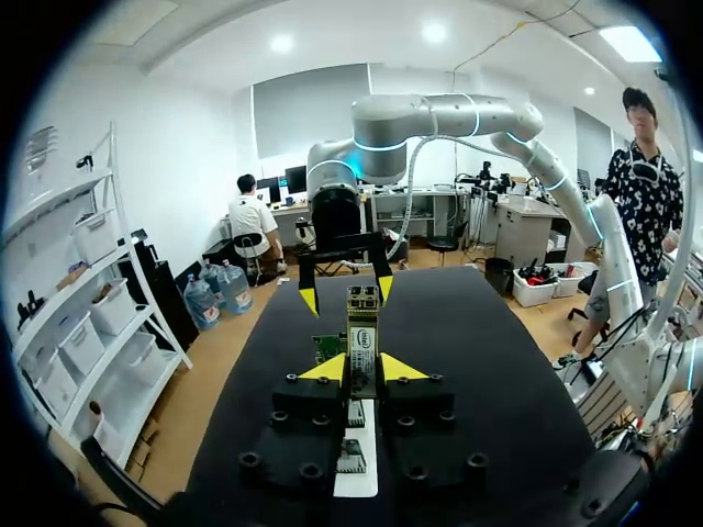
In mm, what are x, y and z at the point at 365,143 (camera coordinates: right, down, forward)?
(5, -219, 362)

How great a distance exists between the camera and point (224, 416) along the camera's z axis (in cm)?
31.1

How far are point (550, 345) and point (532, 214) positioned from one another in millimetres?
1048

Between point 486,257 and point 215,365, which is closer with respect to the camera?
point 215,365

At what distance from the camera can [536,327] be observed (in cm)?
134.4

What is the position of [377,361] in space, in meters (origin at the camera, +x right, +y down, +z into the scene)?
(0.007, 0.045, 0.106)

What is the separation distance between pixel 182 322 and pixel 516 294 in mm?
2799

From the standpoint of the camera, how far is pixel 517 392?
1.011 feet

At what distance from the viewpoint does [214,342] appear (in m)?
1.521

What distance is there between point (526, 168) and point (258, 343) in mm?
847

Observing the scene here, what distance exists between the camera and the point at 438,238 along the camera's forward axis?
2.141 meters

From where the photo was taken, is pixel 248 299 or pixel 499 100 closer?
pixel 499 100

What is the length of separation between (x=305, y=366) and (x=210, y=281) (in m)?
1.877

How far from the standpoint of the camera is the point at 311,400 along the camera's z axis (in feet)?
0.232

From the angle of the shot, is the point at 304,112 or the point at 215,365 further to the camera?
the point at 304,112

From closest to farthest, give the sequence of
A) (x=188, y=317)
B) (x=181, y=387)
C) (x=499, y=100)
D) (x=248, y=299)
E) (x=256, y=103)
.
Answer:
(x=499, y=100) → (x=181, y=387) → (x=188, y=317) → (x=248, y=299) → (x=256, y=103)

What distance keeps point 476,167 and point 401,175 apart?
9.537 feet

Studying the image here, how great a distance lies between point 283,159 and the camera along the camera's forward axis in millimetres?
2788

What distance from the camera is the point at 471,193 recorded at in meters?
2.322

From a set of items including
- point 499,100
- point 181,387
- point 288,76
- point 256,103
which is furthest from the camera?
point 256,103

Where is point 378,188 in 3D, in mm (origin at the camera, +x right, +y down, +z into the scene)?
(190, -942, 2598)

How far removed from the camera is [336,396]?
72 mm

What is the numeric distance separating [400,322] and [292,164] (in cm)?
293.3
